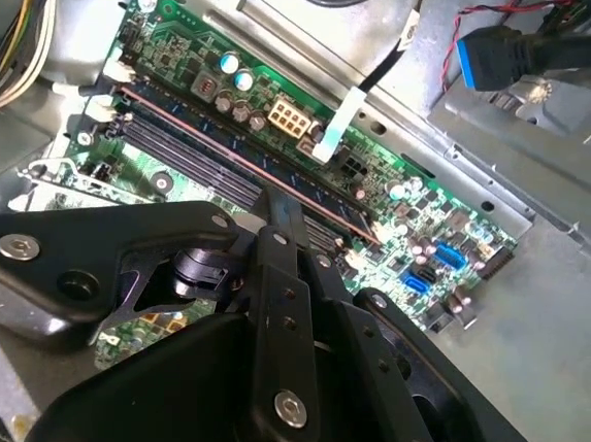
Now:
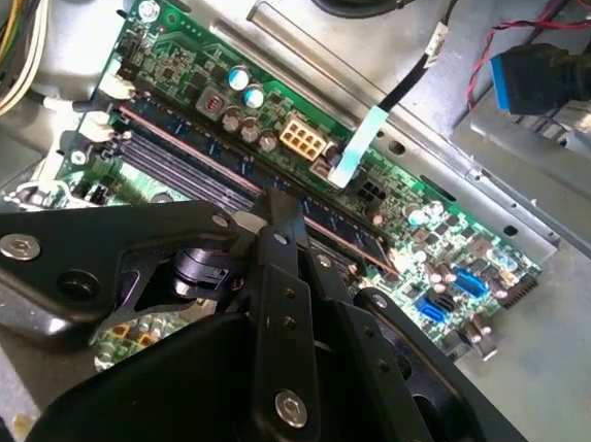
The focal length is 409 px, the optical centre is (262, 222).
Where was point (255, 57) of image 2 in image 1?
[245, 44]
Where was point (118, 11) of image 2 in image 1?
[119, 3]
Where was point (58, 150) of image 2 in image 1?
[65, 133]
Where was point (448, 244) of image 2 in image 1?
[428, 219]
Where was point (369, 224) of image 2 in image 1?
[354, 199]
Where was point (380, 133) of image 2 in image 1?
[361, 114]
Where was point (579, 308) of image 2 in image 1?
[550, 276]
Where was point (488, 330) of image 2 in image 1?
[468, 300]
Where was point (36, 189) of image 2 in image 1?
[45, 169]
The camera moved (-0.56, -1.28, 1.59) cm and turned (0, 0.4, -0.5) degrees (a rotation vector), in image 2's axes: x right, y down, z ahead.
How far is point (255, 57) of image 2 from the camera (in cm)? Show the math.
Same point in image 1: (245, 44)
Lens distortion: small
Without the rotation = (245, 44) rotated by (0, -0.4, 0.5) degrees = (244, 44)
Parallax in y = 44 − 57 = -13 px
Pixels from centre = 44 − 222 = -178 px
Depth = (focal length × move down − pixels from centre × move ahead) / parallax = (409 × (-1.28) − (-178) × 1.59) / (-13) = (-523.52 − (-283.02)) / (-13) = -240.5 / (-13) = 18.5 cm
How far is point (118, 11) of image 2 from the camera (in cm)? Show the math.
Same point in image 1: (119, 3)
Lens distortion: small
Without the rotation = (119, 3) rotated by (0, -0.4, 0.5) degrees = (118, 1)
Parallax in y = 1 − 11 = -10 px
Pixels from centre = 1 − 222 = -221 px
Depth = (focal length × move down − pixels from centre × move ahead) / parallax = (409 × (-1.28) − (-221) × 1.59) / (-10) = (-523.52 − (-351.39)) / (-10) = -172.13 / (-10) = 17.2 cm
